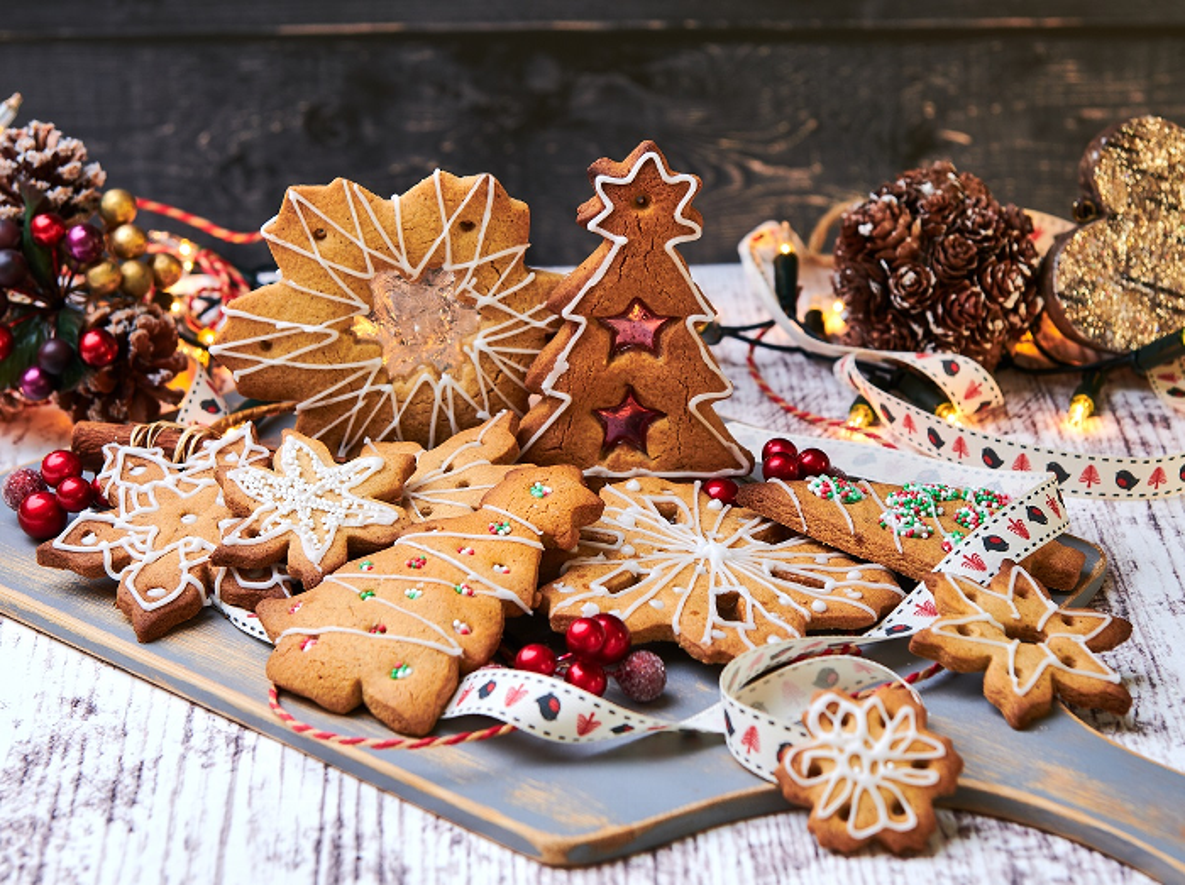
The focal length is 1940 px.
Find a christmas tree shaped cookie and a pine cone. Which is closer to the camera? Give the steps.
Christmas tree shaped cookie: at (425, 603), depth ~ 60.2 cm
Pine cone: at (936, 266), depth ~ 77.0 cm
Compare the depths: 60.2 < 77.0
Closer: christmas tree shaped cookie
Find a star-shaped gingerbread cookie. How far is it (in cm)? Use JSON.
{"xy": [163, 535], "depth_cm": 65.0}
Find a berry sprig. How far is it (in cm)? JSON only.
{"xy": [600, 660], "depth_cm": 59.7}
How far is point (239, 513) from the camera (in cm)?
64.0
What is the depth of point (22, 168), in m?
0.73
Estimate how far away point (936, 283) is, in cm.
77.2
